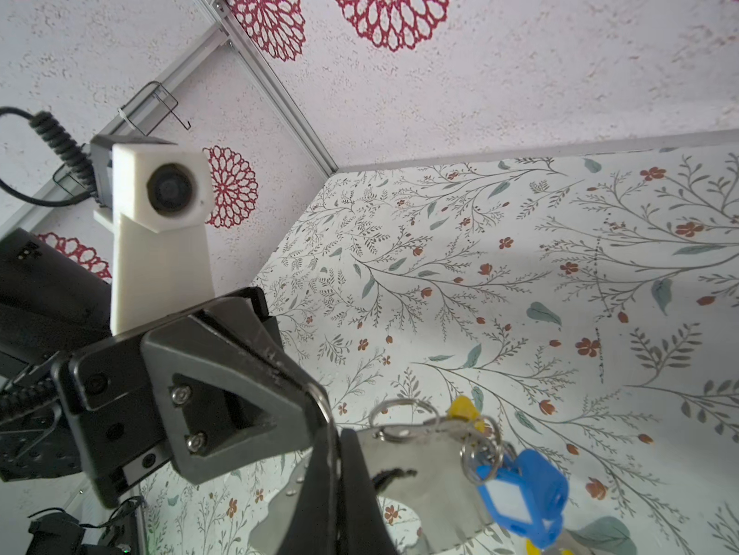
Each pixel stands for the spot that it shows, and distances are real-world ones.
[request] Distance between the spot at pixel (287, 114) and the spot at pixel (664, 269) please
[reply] 0.727 m
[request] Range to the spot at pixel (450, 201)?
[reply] 0.487 m
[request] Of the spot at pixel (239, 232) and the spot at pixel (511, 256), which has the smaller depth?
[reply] the spot at pixel (511, 256)
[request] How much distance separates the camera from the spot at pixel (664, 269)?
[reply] 0.291 m
